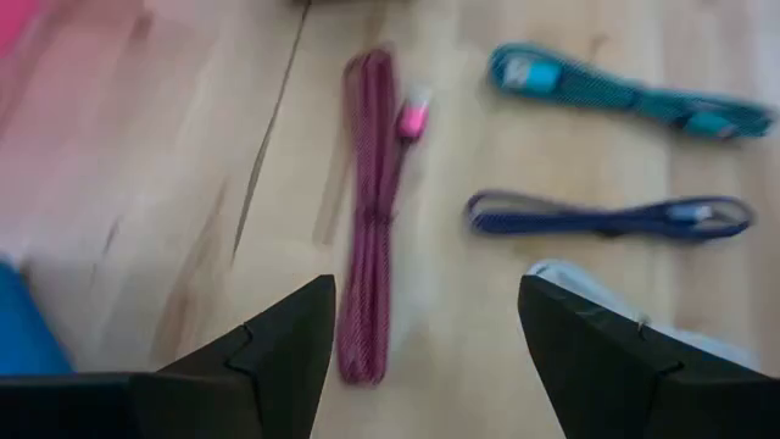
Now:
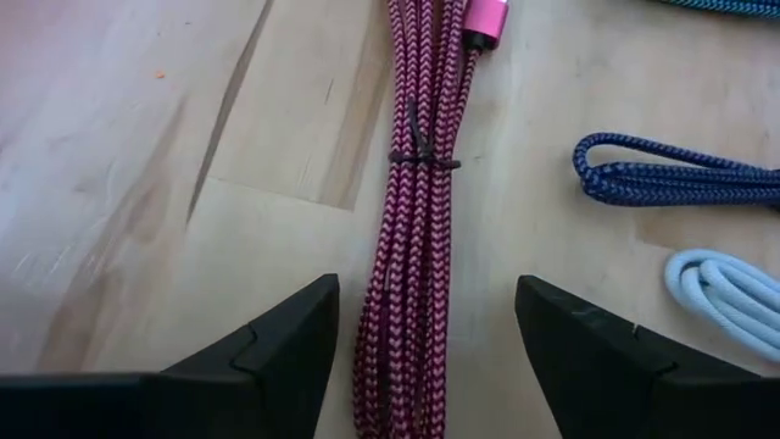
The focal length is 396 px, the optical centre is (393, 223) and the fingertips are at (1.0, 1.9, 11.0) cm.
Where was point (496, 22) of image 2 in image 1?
[418, 126]
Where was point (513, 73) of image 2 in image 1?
[432, 154]
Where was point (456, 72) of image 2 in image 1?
[393, 160]
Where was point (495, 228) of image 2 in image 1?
[421, 254]
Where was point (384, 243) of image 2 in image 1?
[351, 267]
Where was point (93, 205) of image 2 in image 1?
[175, 251]
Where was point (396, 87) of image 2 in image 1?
[357, 171]
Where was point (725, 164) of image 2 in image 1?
[565, 206]
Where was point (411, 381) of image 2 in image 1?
[369, 347]
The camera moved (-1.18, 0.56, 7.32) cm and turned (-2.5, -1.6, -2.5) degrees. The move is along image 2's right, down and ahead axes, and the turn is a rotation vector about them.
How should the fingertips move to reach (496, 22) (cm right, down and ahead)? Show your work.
In image 1: (418, 126)
Lens distortion: small
Corrected for the turn = (418, 126) rotated by (2.5, 1.6, 2.5) degrees = (434, 109)
Shift in y = 109 - 22 = 87 px
Pixels from centre = 109 - 223 = -114 px
Depth = (focal length * move down - pixels from centre * move ahead) / shift = (396 * 0.56 - (-114) * 7.32) / 87 = (221.76 - (-834.48)) / 87 = 1056.24 / 87 = 12.1 cm
Right of the camera = (x - centre x) * depth / focal length = (496 - 393) * 12.1 / 396 = 3.1 cm
Down from the camera = (y - centre y) * depth / focal length = (22 - 223) * 12.1 / 396 = -6.1 cm
Offset = (right, down, depth) - fingertips = (3.1, -6.1, 12.1) - (1.0, 1.9, 11.0) = (2.1, -8.0, 1.1) cm
Between the fingers? no
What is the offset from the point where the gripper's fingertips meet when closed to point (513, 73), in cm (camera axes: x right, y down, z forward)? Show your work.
In image 1: (432, 154)
Lens distortion: small
Corrected for the turn = (432, 154) rotated by (2.5, 1.6, 2.5) degrees = (447, 138)
Shift in x = 447 - 513 = -66 px
Pixels from centre = 447 - 393 = 54 px
Depth = (focal length * move right - pixels from centre * move ahead) / shift = (396 * (-1.18) - 54 * 7.32) / (-66) = (-467.28 - 395.28) / (-66) = -862.56 / (-66) = 13.1 cm
Right of the camera = (x - centre x) * depth / focal length = (513 - 393) * 13.1 / 396 = 4.0 cm
Down from the camera = (y - centre y) * depth / focal length = (73 - 223) * 13.1 / 396 = -5.0 cm
Offset = (right, down, depth) - fingertips = (4.0, -5.0, 13.1) - (1.0, 1.9, 11.0) = (3.0, -6.9, 2.1) cm
Between the fingers? no
